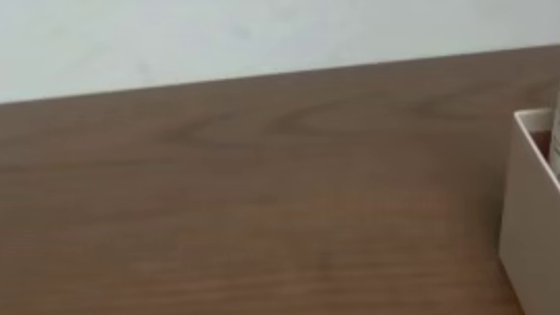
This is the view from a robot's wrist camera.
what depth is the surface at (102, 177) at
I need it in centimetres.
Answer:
Looking through the camera, the surface at (102, 177) is about 49.5cm away.
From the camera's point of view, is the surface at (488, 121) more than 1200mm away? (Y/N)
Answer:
N.
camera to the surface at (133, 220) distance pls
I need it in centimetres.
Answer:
The surface at (133, 220) appears at a camera distance of 44.4cm.
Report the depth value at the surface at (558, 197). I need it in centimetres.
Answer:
From where the picture was taken, the surface at (558, 197) is about 27.6cm away.
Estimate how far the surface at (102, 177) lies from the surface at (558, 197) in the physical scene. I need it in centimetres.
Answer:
The surface at (558, 197) and the surface at (102, 177) sit about 32.8cm from each other.
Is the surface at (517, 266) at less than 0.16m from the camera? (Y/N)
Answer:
N.
